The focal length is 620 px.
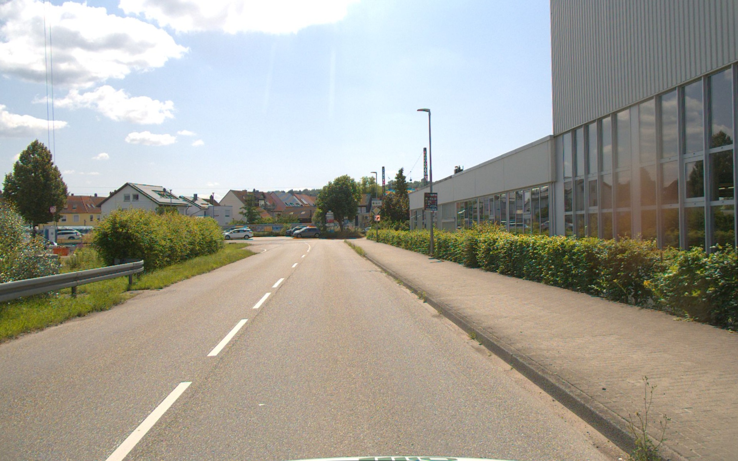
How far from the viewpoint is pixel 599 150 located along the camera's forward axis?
709 inches

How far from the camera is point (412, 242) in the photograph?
36.9m

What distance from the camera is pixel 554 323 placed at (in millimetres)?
8742

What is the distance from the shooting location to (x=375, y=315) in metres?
11.1

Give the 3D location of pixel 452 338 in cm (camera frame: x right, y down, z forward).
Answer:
(108, 149, 868)

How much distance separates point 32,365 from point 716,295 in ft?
28.4

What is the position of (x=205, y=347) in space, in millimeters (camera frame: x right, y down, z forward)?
(-2244, 1520, 8204)

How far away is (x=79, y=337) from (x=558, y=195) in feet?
53.7

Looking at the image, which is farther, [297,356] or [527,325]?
[527,325]

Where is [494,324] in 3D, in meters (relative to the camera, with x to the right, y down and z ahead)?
(1.72, 1.35, 8.97)

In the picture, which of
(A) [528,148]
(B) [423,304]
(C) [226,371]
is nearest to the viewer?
(C) [226,371]

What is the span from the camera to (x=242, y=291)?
15.7 metres

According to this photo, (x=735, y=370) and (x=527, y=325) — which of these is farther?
(x=527, y=325)

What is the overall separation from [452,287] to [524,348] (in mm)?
7163

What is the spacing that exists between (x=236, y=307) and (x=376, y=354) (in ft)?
17.7

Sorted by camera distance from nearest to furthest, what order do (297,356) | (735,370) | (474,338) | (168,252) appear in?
1. (735,370)
2. (297,356)
3. (474,338)
4. (168,252)

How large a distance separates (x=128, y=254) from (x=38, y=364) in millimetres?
14964

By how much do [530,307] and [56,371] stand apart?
708cm

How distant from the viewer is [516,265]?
16.6 m

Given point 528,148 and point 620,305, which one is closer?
point 620,305

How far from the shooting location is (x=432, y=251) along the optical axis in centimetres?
2885

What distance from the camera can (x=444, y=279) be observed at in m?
16.6

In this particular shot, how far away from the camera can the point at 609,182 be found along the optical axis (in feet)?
57.4
